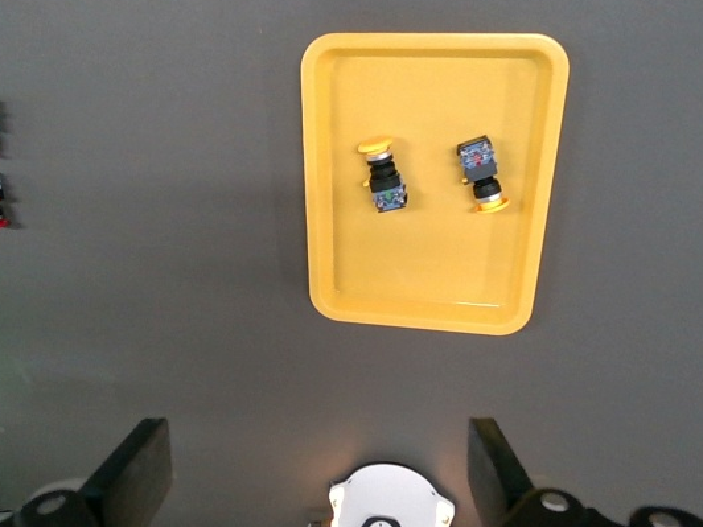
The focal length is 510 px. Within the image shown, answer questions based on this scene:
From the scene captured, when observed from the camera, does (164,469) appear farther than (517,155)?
No

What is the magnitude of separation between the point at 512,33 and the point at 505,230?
0.209 metres

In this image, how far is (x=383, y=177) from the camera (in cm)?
55.9

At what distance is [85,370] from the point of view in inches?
31.34

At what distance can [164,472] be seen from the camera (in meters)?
0.146

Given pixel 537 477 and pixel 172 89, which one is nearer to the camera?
pixel 172 89

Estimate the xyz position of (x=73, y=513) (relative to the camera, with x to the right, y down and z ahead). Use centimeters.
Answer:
(-5.7, 5.1, 10.3)

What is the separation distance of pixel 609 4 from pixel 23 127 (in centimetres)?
69.4

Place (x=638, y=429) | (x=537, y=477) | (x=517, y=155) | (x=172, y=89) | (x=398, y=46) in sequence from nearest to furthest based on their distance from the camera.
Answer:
(x=398, y=46) < (x=517, y=155) < (x=172, y=89) < (x=638, y=429) < (x=537, y=477)

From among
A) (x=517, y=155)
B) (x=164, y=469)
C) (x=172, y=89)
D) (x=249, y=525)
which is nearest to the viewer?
(x=164, y=469)

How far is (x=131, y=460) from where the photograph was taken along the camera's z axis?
12.6cm

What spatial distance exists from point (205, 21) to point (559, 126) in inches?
15.51

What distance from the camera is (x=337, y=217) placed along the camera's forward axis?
61.7 centimetres

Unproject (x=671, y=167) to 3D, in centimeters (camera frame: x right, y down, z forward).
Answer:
(33.2, -10.0, 53.0)

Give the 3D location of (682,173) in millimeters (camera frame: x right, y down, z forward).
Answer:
(344, -94, 531)

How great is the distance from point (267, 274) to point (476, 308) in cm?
26.9

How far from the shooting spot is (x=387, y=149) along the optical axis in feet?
1.811

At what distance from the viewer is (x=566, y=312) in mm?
616

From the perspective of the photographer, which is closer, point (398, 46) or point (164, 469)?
point (164, 469)

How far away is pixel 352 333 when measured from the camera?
2.235ft

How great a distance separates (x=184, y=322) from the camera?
72.5cm

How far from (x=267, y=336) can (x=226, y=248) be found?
0.135 m

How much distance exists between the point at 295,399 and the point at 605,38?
58.6 cm
